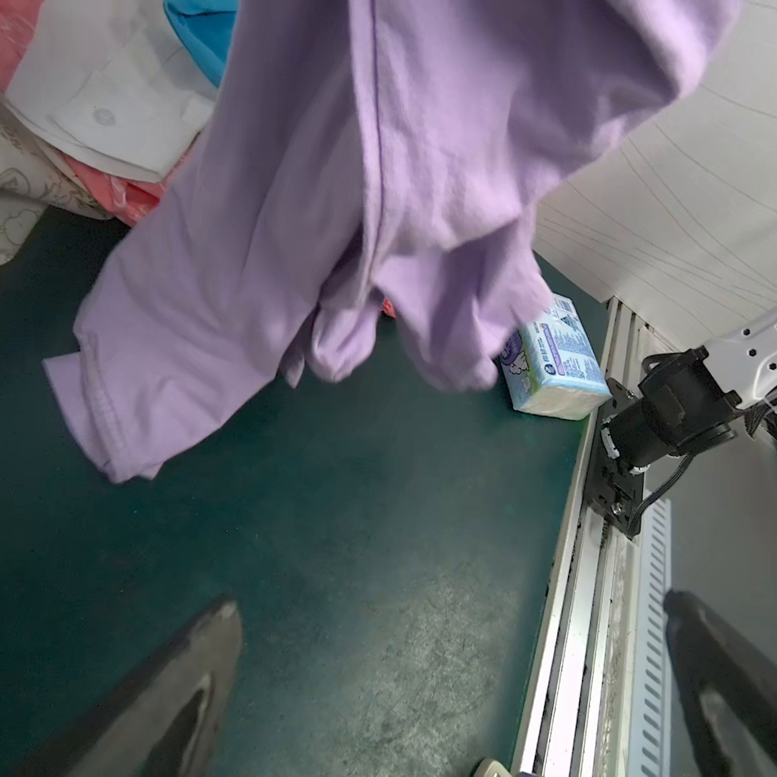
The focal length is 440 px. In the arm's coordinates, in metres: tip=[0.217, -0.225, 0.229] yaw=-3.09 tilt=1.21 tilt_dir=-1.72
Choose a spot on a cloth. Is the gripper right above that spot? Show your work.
Cloth: pixel (401, 122)
Spot straight below the gripper: (267, 716)
Offset right in the image ≈ -0.036 m (measured in the arm's xy plane; from this camera angle, the point appears right of the landing spot)
Offset up in the image ≈ 0.120 m
Image right, in the arm's axes = (cos(yaw), sin(yaw)) = (cos(-3.09), sin(-3.09)) = (-0.999, -0.052)
Image up, in the arm's axes = (-sin(yaw), cos(yaw)) = (0.052, -0.999)
Move = offset right * image right + offset up * image up = -0.036 * (-0.999, -0.052) + 0.120 * (0.052, -0.999) = (0.042, -0.118) m
New position = tip + move = (0.217, -0.225) + (0.042, -0.118) = (0.259, -0.343) m
Distance to move = sqrt(0.042^2 + (-0.118)^2) = 0.125 m
Lined up (within 0.02 m)? 0.125 >= 0.02, so no
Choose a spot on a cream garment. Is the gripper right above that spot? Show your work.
Cream garment: pixel (112, 92)
Spot straight below the gripper: (267, 716)
Offset right in the image ≈ -0.200 m
Offset up in the image ≈ 0.309 m
Image right, in the arm's axes = (cos(yaw), sin(yaw)) = (cos(-3.09), sin(-3.09)) = (-0.999, -0.052)
Image up, in the arm's axes = (-sin(yaw), cos(yaw)) = (0.052, -0.999)
Move = offset right * image right + offset up * image up = -0.200 * (-0.999, -0.052) + 0.309 * (0.052, -0.999) = (0.216, -0.298) m
New position = tip + move = (0.217, -0.225) + (0.216, -0.298) = (0.433, -0.523) m
Distance to move = sqrt(0.216^2 + (-0.298)^2) = 0.368 m
Lined up (within 0.02 m)? 0.368 >= 0.02, so no
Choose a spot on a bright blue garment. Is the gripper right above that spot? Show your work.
Bright blue garment: pixel (211, 44)
Spot straight below the gripper: (267, 716)
Offset right in the image ≈ -0.159 m
Offset up in the image ≈ 0.366 m
Image right, in the arm's axes = (cos(yaw), sin(yaw)) = (cos(-3.09), sin(-3.09)) = (-0.999, -0.052)
Image up, in the arm's axes = (-sin(yaw), cos(yaw)) = (0.052, -0.999)
Move = offset right * image right + offset up * image up = -0.159 * (-0.999, -0.052) + 0.366 * (0.052, -0.999) = (0.178, -0.357) m
New position = tip + move = (0.217, -0.225) + (0.178, -0.357) = (0.395, -0.582) m
Distance to move = sqrt(0.178^2 + (-0.357)^2) = 0.399 m
Lined up (within 0.02 m)? 0.399 >= 0.02, so no
